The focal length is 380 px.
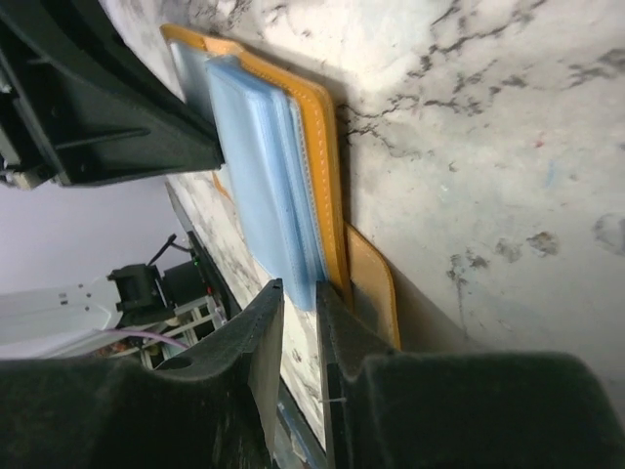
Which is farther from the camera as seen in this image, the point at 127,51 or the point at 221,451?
the point at 127,51

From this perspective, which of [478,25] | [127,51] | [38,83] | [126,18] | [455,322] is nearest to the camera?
[478,25]

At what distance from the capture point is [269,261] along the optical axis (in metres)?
0.17

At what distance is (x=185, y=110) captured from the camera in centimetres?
19.8

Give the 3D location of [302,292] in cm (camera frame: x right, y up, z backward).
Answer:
(-0.5, -2.2, -15.3)

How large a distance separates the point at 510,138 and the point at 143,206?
2.777ft

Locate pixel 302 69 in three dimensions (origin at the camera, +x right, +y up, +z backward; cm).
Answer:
(-0.4, 4.9, -11.2)

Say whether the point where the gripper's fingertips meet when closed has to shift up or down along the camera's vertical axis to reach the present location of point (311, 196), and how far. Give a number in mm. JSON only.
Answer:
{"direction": "up", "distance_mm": 32}

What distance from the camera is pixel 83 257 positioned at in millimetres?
792

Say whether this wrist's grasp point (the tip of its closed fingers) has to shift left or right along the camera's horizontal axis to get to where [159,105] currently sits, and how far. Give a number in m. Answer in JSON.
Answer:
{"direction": "left", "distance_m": 0.074}

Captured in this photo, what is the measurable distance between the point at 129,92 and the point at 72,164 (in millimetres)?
51

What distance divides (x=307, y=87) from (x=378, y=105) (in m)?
0.02

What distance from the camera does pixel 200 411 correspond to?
56 mm

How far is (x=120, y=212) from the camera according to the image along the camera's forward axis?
789 mm

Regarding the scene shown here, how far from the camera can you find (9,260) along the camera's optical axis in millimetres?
725

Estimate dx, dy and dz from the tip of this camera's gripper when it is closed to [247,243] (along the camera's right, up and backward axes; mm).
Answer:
(-29, 16, -48)

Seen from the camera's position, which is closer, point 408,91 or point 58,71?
point 408,91

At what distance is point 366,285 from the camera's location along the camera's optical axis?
0.12m

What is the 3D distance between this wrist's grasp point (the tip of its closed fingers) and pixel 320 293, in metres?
0.02

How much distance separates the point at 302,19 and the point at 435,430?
10.4 cm

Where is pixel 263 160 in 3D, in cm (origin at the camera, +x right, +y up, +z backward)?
(-1.7, 2.5, -12.3)

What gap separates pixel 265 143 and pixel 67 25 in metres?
0.15

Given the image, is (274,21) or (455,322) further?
(274,21)

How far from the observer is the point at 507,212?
6.6 cm

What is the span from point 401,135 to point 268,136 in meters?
0.05

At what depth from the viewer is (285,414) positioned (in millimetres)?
410

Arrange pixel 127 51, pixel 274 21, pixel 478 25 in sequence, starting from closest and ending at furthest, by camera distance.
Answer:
pixel 478 25 < pixel 274 21 < pixel 127 51
